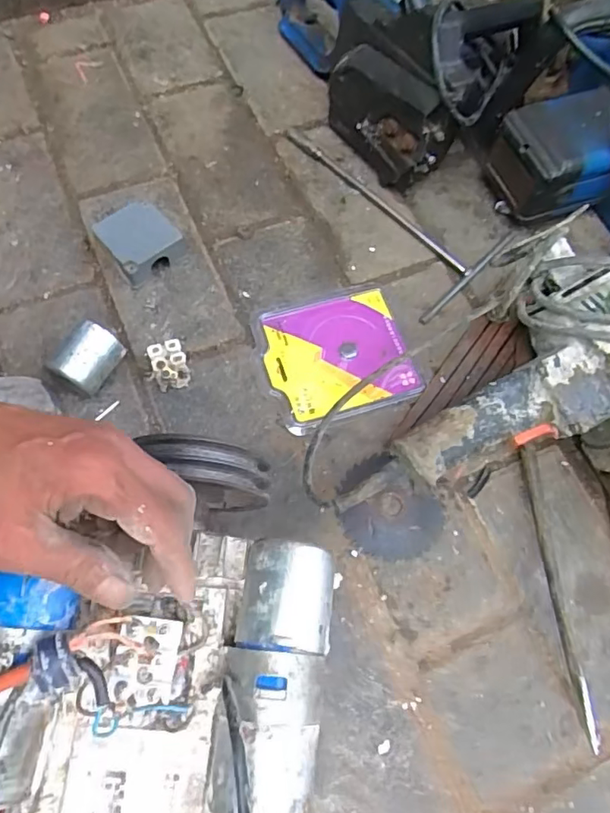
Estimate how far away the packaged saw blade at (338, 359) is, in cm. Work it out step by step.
Endpoints: (268, 383), (401, 336)
True span ~ 14.7 cm
Span in the image = sqrt((401 - 268)**2 + (383 - 336)**2) = 141 px
Focal length ~ 550 px
Distance = focal length * true span / span in the image = 550 * 14.7 / 141 = 57.3 cm
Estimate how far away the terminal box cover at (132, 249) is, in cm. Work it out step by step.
Endpoints: (123, 207), (167, 265)
True span ~ 7.8 cm
Span in the image = sqrt((167 - 123)**2 + (265 - 207)**2) = 73 px
Distance = focal length * true span / span in the image = 550 * 7.8 / 73 = 58.8 cm
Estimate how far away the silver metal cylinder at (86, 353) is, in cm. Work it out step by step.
Endpoints: (108, 330), (68, 383)
True span ~ 6.3 cm
Span in the image = sqrt((108 - 68)**2 + (383 - 330)**2) = 66 px
Distance = focal length * true span / span in the image = 550 * 6.3 / 66 = 52.5 cm
